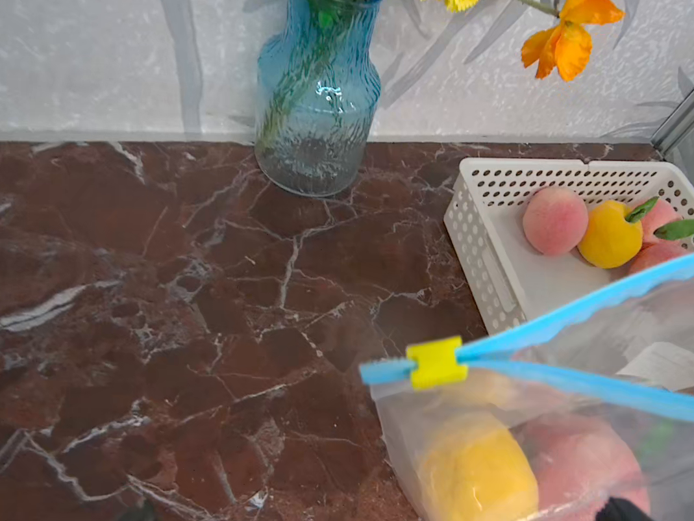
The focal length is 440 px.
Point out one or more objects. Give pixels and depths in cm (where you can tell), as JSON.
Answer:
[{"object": "yellow slider", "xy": [435, 363]}, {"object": "white perforated basket", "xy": [480, 245], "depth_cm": 44.6}]

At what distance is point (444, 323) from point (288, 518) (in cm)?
22.1

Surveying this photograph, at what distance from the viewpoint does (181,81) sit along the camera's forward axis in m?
0.494

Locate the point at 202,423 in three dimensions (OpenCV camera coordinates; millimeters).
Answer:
(-111, 119, 346)

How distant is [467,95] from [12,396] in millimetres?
585

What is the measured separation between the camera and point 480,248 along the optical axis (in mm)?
443

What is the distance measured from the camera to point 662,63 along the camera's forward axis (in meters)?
0.662

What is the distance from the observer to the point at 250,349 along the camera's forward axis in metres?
0.388

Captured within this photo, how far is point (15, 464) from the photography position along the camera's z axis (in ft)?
1.014

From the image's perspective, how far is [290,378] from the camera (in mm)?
380

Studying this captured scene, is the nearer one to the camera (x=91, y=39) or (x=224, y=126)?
(x=91, y=39)

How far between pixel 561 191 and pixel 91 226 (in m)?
0.492

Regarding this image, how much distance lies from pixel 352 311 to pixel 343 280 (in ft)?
0.114

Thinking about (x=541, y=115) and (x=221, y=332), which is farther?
(x=541, y=115)

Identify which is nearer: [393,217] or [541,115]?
[393,217]

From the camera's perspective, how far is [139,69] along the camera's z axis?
474 mm

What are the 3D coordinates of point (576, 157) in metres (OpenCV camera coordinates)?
(0.361, -0.151, 0.664)

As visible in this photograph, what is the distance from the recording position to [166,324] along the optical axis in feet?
1.263
